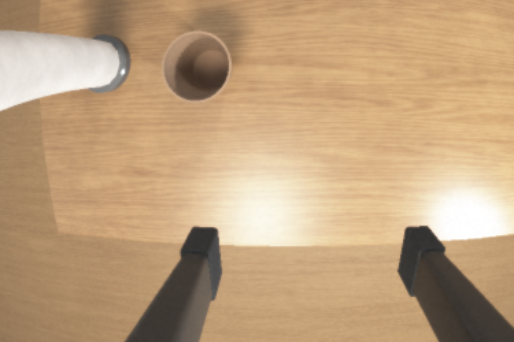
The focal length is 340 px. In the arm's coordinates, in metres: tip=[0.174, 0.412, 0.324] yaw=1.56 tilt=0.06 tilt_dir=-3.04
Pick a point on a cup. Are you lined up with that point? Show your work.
Cup: pixel (196, 67)
Going straight down, the gripper lands at: (293, 121)
Gap right in the picture ≈ -0.140 m
Gap up in the picture ≈ 0.078 m
Picture right, in the arm's axes = (cos(yaw), sin(yaw)) = (cos(1.56), sin(1.56)) = (0.011, 1.000)
Picture up, in the arm's axes = (-sin(yaw), cos(yaw)) = (-1.000, 0.011)
Move = gap right × picture right + gap up × picture up = -0.140 × (0.011, 1.000) + 0.078 × (-1.000, 0.011) = (-0.080, -0.139) m
Target = tip + move = (0.174, 0.412) + (-0.080, -0.139) = (0.094, 0.273) m
Length of the move = √((-0.080)² + (-0.139)²) = 0.160 m
Lined up (within 0.02 m)? 0.160 ≥ 0.02, so no
